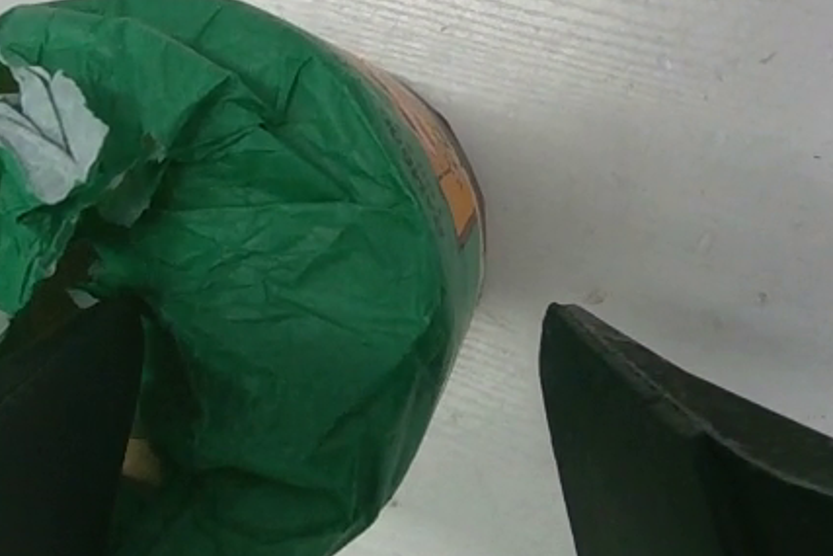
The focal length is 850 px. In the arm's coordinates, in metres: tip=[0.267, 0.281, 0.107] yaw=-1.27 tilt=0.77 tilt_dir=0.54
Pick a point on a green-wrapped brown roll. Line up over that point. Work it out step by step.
Green-wrapped brown roll: pixel (258, 309)
Where the gripper would land: (337, 315)
Offset right in the picture ≈ -0.005 m
Offset up in the picture ≈ 0.007 m
Picture right, in the arm's axes = (cos(yaw), sin(yaw)) = (cos(-1.27), sin(-1.27)) = (0.296, -0.955)
Picture up, in the arm's axes = (-sin(yaw), cos(yaw)) = (0.955, 0.296)
Move = offset right × picture right + offset up × picture up = -0.005 × (0.296, -0.955) + 0.007 × (0.955, 0.296) = (0.005, 0.007) m
Target = tip + move = (0.267, 0.281) + (0.005, 0.007) = (0.272, 0.288) m
Length of the move = √(0.005² + 0.007²) = 0.009 m
Already lined up (within 0.02 m)? 0.009 < 0.02, so yes
